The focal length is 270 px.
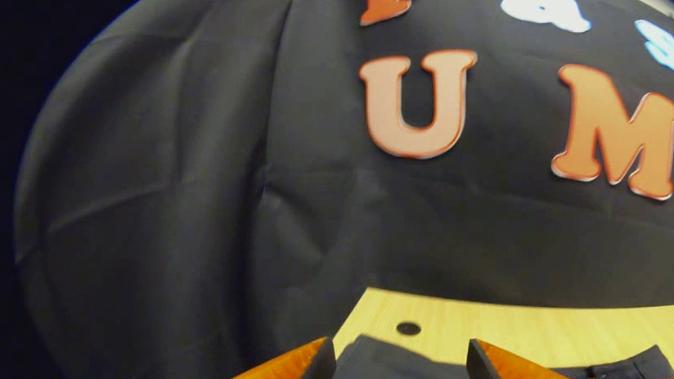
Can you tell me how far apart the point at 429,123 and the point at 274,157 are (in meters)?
0.440

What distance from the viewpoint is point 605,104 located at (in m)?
0.339

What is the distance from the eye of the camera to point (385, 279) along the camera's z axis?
690 mm

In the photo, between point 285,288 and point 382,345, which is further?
point 285,288

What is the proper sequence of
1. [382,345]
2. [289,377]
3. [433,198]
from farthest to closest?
[433,198] > [382,345] > [289,377]

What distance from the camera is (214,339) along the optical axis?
56.2 centimetres

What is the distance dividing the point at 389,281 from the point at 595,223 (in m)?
0.595

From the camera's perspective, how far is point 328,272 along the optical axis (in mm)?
750

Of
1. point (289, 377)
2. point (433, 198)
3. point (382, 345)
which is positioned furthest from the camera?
point (433, 198)

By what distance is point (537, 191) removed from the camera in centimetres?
46.6

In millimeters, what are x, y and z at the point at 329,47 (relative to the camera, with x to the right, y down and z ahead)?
(-53, -477, 671)

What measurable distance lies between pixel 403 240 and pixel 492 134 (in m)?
0.377

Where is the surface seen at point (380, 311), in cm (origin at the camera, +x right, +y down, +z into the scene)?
(9.6, 33.6, 56.7)

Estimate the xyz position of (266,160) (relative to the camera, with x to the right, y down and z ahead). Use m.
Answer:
(-0.214, -0.101, 0.766)

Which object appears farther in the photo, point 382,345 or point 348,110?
point 348,110

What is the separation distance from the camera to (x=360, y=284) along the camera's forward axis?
0.721m

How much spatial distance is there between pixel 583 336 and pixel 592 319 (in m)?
0.100

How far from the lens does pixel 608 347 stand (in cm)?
24.6

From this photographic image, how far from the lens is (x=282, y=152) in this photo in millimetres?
750

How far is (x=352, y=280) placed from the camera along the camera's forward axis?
0.728 metres

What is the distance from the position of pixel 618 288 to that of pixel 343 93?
102.1 centimetres

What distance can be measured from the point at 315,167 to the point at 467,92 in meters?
0.449
